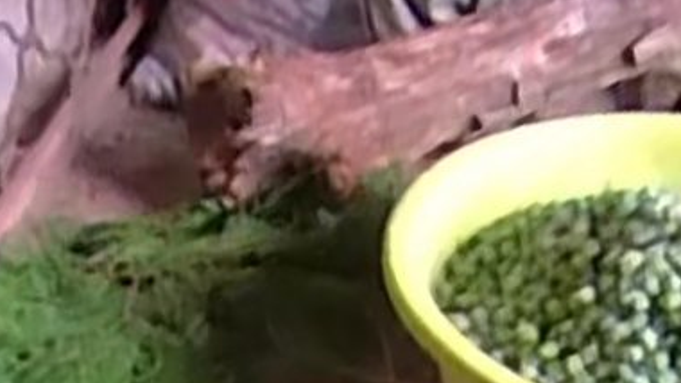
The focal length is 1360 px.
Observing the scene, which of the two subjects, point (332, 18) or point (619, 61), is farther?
point (332, 18)

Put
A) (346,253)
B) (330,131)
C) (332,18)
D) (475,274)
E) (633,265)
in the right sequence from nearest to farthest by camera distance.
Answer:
1. (633,265)
2. (475,274)
3. (346,253)
4. (330,131)
5. (332,18)

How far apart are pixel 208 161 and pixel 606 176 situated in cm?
40.6

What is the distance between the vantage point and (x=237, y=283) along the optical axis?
47.86 inches

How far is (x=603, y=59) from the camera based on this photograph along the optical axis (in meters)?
1.352

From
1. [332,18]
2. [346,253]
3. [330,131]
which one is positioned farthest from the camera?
[332,18]

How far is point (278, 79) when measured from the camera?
1324 mm

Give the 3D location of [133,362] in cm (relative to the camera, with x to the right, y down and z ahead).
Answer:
(-17.3, 14.3, 112.6)

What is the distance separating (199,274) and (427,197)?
25.2 centimetres

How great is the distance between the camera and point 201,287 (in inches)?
48.21

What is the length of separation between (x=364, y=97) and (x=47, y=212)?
34.1cm

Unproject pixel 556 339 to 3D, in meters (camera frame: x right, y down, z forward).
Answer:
(0.150, 0.103, 0.957)

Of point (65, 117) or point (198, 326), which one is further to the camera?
point (65, 117)

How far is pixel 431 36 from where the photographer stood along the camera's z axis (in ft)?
4.571

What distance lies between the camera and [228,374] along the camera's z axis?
3.722 feet

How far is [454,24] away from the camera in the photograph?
141.2 cm

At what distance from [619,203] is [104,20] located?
0.824 m

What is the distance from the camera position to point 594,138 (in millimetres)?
1203

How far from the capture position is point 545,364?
944 mm

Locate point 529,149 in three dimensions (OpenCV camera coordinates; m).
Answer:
(0.162, -0.036, 1.175)

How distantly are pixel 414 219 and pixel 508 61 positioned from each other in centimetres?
36.0

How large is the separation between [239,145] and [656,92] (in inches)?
19.51

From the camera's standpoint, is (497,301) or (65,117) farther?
(65,117)
